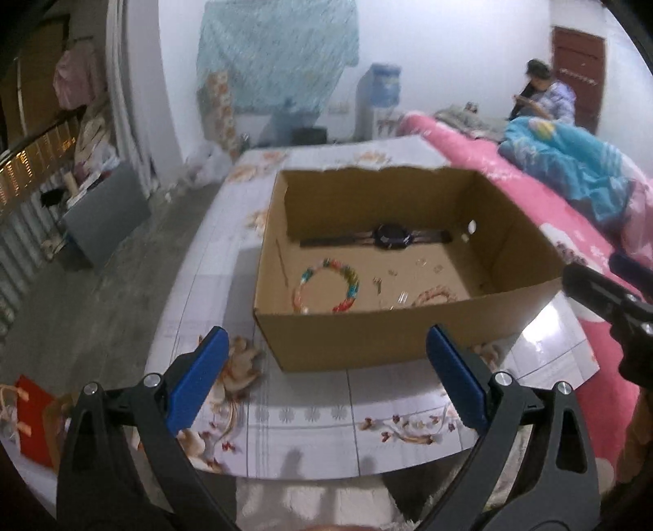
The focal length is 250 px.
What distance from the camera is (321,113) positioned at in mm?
1880

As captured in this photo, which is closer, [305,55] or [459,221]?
[459,221]

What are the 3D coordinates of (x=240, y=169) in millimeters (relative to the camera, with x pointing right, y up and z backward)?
(-233, 239, -601)

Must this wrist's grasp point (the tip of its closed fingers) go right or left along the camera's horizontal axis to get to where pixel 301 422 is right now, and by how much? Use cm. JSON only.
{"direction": "left", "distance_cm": 2.5}

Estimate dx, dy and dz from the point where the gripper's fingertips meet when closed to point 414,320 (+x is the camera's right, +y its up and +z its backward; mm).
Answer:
(65, -11, -47)

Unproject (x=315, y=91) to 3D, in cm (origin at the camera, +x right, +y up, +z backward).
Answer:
(-11.0, 139.1, -171.9)

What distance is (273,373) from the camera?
0.775 feet

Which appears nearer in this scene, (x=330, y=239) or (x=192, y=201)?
(x=330, y=239)

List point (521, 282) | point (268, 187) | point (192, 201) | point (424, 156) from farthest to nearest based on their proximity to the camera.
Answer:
point (192, 201)
point (424, 156)
point (268, 187)
point (521, 282)

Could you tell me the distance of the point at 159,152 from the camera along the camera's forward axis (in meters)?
1.36

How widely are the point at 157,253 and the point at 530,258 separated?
1.42 metres

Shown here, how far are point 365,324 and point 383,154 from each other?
608 millimetres

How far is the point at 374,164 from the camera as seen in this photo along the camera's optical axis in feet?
1.97

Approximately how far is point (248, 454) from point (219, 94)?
6.837 feet

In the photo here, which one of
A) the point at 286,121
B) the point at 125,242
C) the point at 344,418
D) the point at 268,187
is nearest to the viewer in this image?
the point at 344,418

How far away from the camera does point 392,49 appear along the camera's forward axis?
4.744 ft

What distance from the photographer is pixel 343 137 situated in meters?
2.05

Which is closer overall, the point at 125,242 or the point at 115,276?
the point at 115,276

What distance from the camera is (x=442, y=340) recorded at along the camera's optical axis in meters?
0.09

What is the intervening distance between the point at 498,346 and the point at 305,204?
12.79 inches

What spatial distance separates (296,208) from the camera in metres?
0.36

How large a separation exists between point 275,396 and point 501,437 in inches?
8.76

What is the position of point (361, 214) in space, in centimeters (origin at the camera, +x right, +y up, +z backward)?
(5.0, 7.0, -37.7)

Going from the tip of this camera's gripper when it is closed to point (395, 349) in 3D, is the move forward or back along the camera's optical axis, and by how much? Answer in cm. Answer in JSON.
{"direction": "forward", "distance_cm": 8.2}

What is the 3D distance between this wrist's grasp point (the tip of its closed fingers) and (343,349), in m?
0.08

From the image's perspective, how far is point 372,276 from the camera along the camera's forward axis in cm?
32.9

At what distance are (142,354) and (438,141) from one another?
1.29 meters
